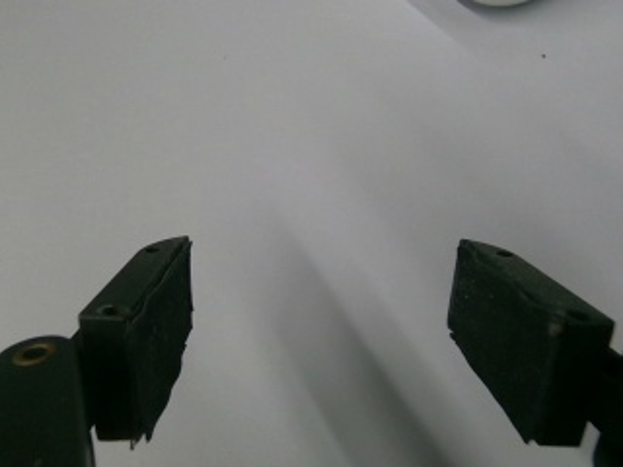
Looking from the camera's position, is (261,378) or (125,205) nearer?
(261,378)

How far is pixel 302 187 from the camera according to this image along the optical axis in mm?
167

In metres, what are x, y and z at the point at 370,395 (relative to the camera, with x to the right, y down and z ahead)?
(0.018, 0.051, 0.133)

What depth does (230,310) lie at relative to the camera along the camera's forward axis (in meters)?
0.152

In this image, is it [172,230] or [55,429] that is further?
[172,230]

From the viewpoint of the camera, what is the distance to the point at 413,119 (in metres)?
0.170

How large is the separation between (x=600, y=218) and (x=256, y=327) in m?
0.119

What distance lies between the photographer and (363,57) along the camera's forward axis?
0.618 ft

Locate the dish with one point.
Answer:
(497, 2)

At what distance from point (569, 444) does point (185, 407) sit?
0.112m

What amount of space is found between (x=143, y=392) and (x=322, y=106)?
14.7 centimetres

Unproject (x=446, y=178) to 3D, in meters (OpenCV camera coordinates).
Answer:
(0.049, -0.020, 0.158)

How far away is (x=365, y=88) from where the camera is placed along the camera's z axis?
0.181 m

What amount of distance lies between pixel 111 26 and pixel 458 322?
0.243 m

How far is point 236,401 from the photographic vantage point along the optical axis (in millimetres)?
139

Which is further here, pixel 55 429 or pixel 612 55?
pixel 612 55

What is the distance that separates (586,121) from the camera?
0.157 metres

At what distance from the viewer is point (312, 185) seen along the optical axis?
6.56 inches
